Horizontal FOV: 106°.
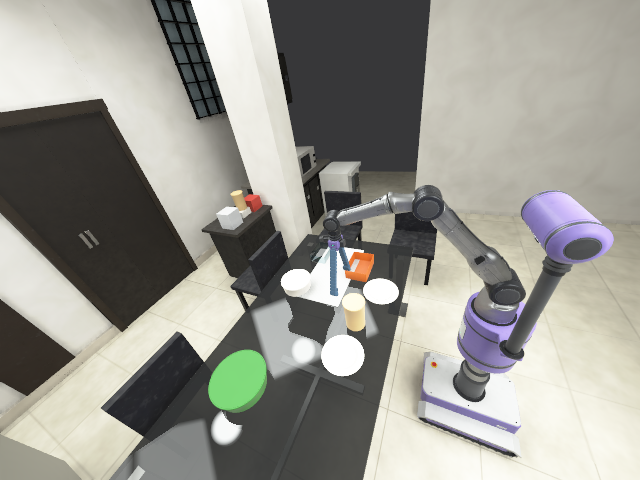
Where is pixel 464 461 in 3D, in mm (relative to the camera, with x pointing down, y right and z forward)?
(1422, 928, 1550)

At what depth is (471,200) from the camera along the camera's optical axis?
3.74 m

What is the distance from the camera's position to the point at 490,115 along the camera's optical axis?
3.07 metres

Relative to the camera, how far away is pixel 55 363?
2.39m

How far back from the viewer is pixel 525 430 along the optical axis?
1630 mm

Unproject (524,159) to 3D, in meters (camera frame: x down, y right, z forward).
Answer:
(-1.062, 2.697, 3.184)

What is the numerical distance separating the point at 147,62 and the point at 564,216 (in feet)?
13.05

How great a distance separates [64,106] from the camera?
2.20m

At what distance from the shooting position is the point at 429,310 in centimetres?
250.3

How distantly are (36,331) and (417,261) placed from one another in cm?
403.5

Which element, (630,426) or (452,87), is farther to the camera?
(452,87)

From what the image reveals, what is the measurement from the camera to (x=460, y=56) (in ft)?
9.44

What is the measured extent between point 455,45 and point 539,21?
757mm

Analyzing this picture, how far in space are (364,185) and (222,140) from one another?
2982mm

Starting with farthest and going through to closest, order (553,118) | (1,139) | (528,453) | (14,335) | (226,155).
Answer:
(226,155), (553,118), (14,335), (1,139), (528,453)

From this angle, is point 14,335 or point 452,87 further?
point 452,87

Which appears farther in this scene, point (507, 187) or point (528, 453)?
point (507, 187)

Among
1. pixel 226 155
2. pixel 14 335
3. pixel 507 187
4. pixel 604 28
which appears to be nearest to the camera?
pixel 14 335

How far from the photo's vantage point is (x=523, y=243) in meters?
3.12

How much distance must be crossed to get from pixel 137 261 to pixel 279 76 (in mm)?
2716

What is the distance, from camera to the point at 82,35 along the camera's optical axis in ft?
7.54

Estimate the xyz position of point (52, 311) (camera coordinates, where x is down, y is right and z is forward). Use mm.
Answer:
(696, -2604, 2350)

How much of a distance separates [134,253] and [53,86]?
1.71m
